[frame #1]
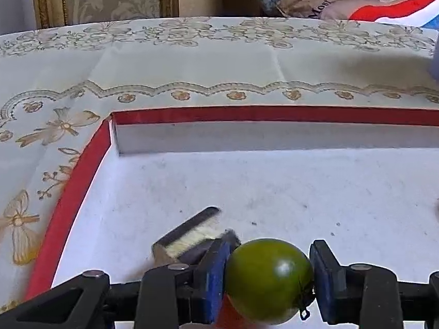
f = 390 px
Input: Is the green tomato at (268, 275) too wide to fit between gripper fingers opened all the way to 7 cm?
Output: No
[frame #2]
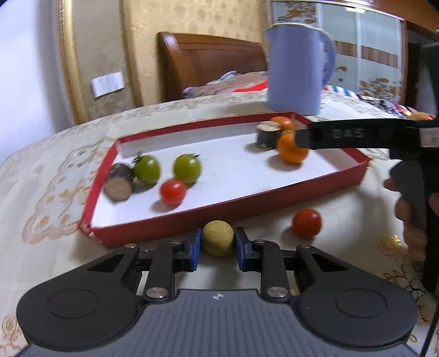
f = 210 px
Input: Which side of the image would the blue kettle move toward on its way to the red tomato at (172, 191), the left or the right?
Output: left
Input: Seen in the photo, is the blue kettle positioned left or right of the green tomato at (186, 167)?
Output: right
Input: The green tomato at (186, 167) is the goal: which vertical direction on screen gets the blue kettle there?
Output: down
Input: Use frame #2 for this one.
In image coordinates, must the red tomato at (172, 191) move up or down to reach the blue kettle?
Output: up
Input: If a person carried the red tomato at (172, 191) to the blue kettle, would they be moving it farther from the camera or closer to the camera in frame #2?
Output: farther
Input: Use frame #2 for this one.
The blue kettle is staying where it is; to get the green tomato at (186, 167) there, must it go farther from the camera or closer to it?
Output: farther
